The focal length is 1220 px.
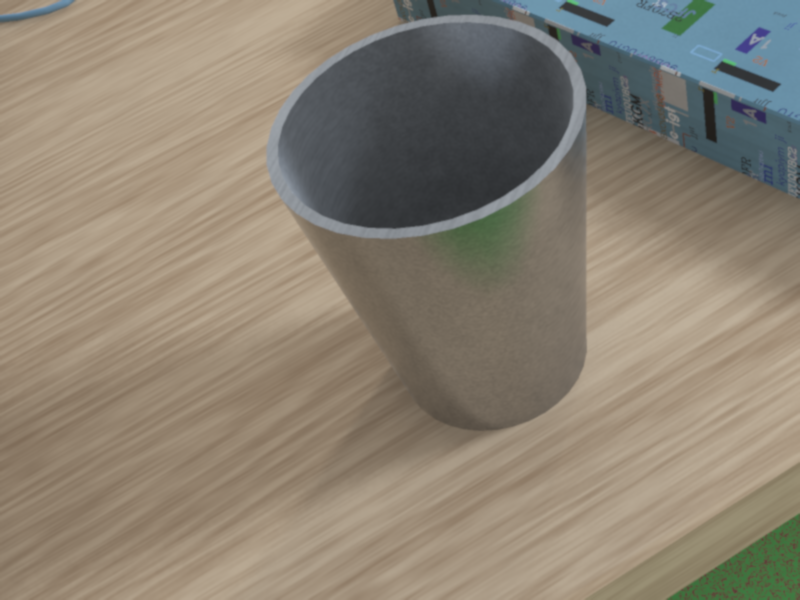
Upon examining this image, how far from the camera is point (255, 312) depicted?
15.76 inches

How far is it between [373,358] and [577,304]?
77 mm

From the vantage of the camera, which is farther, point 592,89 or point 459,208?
point 592,89

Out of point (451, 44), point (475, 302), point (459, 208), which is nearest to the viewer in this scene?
point (475, 302)

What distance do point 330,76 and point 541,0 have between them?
127 mm

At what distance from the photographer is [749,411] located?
0.330 meters

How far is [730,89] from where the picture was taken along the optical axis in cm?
36.7

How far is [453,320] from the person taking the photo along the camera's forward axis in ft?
0.981

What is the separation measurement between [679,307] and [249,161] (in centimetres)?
17.5

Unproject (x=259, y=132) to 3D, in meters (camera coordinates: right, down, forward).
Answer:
(-0.053, -0.063, 0.461)

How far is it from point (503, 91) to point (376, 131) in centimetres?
3.7

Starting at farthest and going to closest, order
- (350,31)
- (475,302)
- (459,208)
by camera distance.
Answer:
(350,31)
(459,208)
(475,302)

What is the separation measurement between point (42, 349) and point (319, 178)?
0.469 feet

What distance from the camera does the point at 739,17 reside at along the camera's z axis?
0.388 m

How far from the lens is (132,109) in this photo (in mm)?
491

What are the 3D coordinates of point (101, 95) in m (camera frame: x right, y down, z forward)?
(-0.123, -0.084, 0.503)

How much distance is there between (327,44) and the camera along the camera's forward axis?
487mm

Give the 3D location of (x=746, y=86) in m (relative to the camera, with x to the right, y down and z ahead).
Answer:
(0.104, -0.064, 0.366)

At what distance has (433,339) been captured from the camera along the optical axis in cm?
30.8

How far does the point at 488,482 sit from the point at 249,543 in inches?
2.73

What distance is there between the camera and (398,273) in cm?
28.4

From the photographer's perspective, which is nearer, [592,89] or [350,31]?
[592,89]
